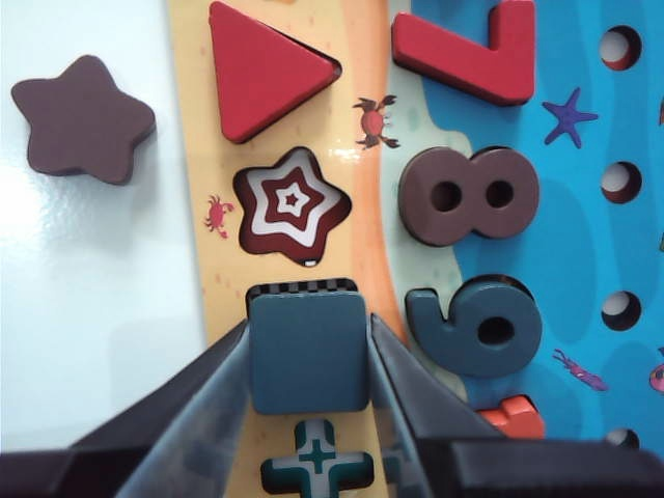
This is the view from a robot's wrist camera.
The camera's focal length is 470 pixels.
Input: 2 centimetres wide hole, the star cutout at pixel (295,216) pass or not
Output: no
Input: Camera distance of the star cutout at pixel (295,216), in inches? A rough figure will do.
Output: 5 inches
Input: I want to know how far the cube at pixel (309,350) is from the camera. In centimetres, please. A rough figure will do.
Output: 12 centimetres
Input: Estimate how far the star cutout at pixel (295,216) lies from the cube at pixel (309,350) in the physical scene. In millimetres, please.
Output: 38 millimetres
